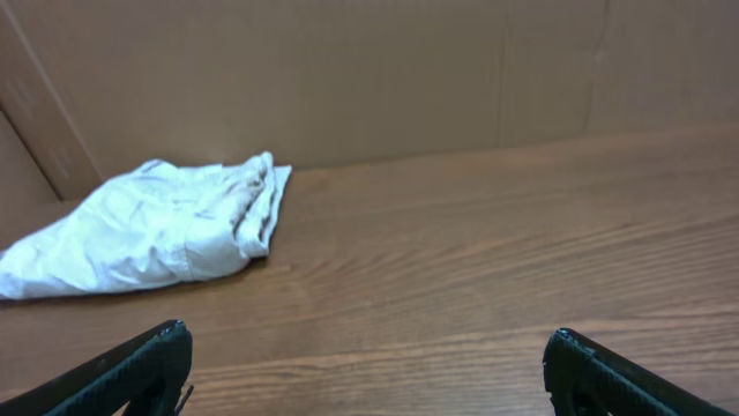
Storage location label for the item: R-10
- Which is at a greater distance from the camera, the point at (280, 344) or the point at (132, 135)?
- the point at (132, 135)
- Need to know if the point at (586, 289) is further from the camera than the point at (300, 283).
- no
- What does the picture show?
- It shows a white cloth on a wood-grain surface in front of brown panels, with dark gripper fingers at the lower edges.
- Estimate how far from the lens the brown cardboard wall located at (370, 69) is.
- 55.4 cm
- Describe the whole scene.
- A crumpled or folded white cloth lies on a brown wood-grain surface, toward the left. Plain brown panels stand behind and beside it. Two dark gripper fingers reach in from the bottom corners.
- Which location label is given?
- The location label is R-10.
